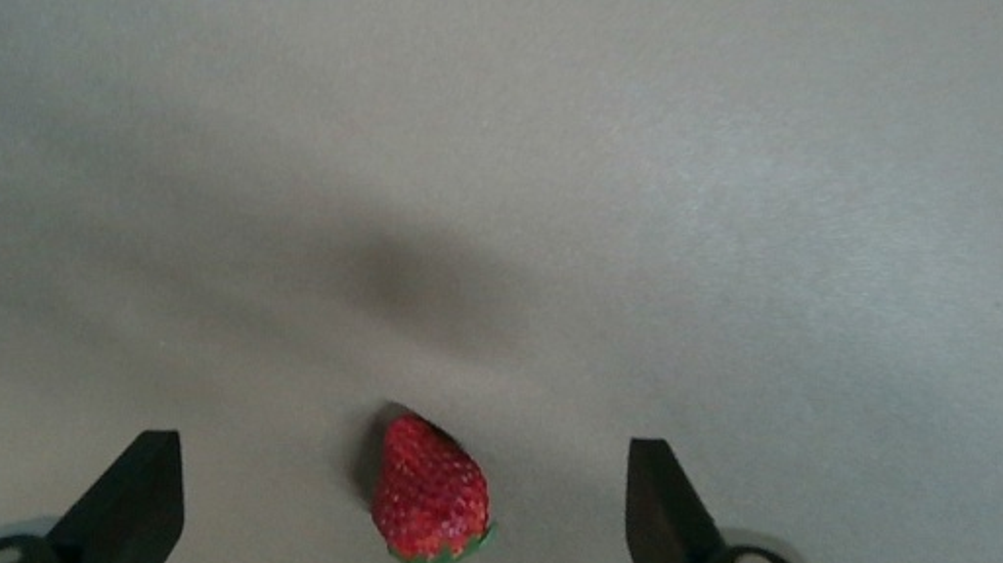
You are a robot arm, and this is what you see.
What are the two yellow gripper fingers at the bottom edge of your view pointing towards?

The gripper fingers are black, not yellow, and they point forward over the grey surface.

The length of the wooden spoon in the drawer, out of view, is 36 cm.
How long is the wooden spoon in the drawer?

The wooden spoon in the drawer is 36 cm long.

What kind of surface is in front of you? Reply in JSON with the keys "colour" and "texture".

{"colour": "grey", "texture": "plain and mostly smooth"}

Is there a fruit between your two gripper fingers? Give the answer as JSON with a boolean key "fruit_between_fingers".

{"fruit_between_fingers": true}

Can I get the width of the strawberry located at column 431, row 493 in cm? Return JSON.

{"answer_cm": 3.4}

